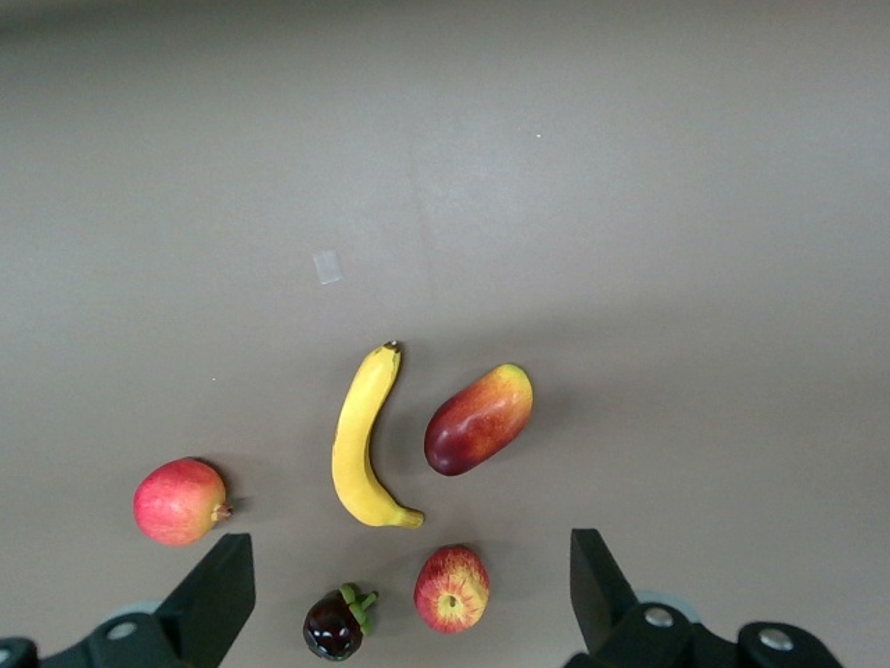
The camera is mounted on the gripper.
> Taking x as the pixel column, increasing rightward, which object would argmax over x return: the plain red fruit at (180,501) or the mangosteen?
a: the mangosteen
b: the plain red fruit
a
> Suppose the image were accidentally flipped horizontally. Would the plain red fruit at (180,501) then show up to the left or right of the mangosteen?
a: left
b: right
b
